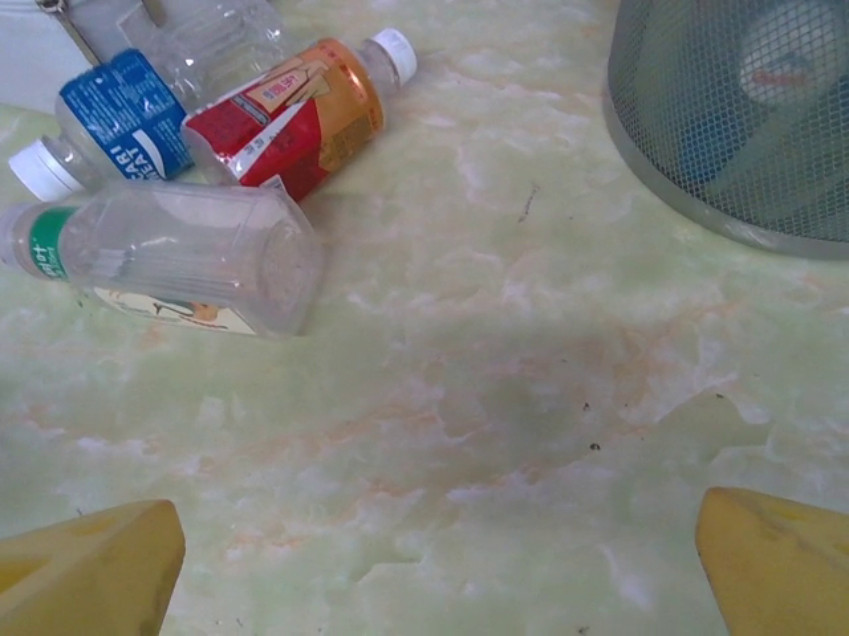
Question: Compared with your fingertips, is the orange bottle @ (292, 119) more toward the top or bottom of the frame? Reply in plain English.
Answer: The orange bottle @ (292, 119) is nearer the top of the frame than the fingertips.

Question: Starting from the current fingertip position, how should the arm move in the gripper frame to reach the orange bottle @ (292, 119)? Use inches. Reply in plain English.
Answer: That's 2.7 inches left, 2.2 inches up and 7.9 inches forward.

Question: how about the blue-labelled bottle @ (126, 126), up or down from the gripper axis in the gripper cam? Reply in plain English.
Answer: It's up.

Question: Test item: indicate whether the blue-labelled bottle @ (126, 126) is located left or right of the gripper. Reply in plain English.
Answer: My answer: left.

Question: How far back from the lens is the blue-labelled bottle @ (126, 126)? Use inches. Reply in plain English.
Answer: 10.3 inches.

